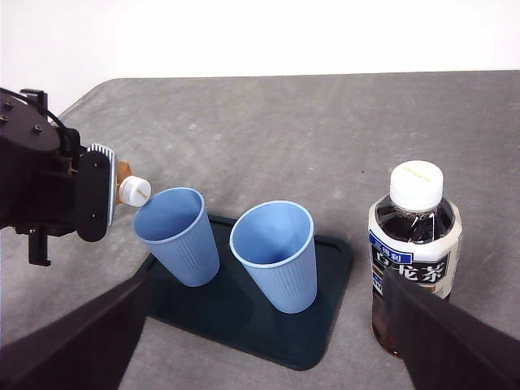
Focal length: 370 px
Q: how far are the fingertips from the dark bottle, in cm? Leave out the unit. 14.7
